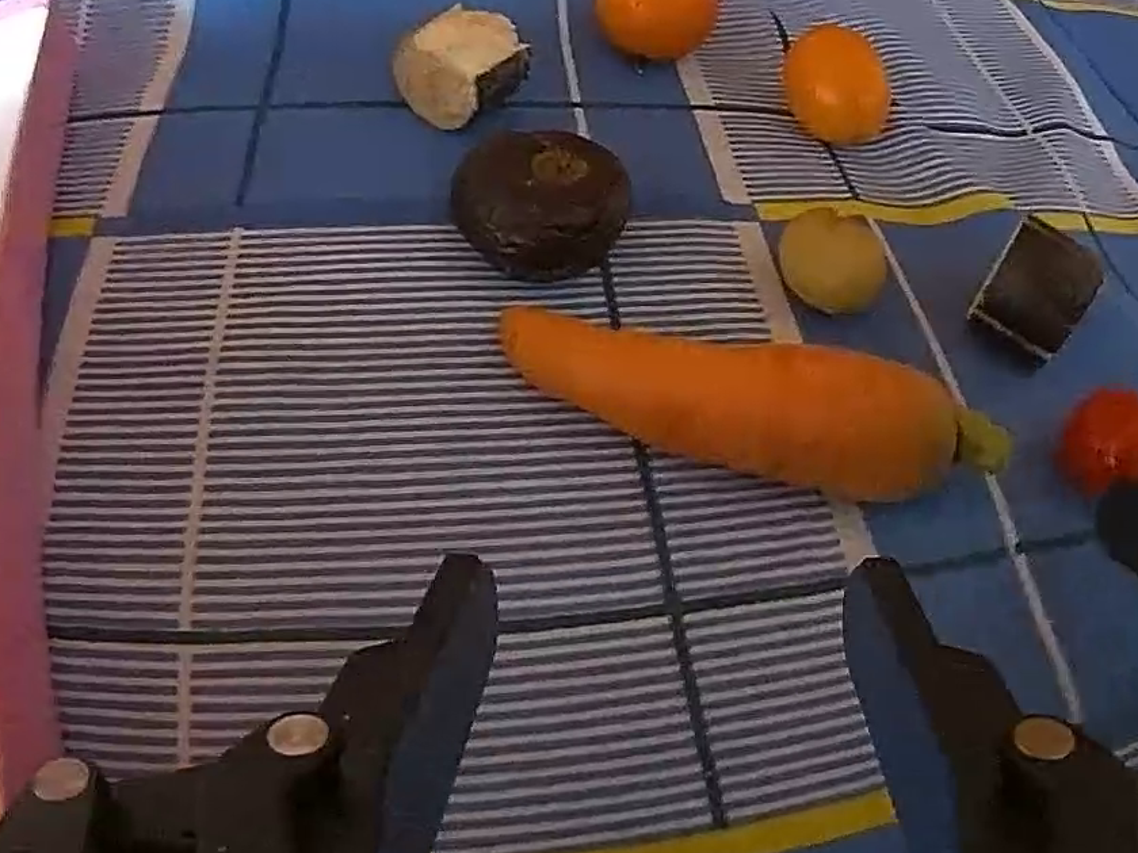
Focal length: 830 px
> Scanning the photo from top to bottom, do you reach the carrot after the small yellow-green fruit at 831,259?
yes
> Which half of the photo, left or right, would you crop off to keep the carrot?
left
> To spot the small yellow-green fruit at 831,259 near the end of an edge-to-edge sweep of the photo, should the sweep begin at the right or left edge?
left
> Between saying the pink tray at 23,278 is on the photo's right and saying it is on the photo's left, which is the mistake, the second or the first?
the first
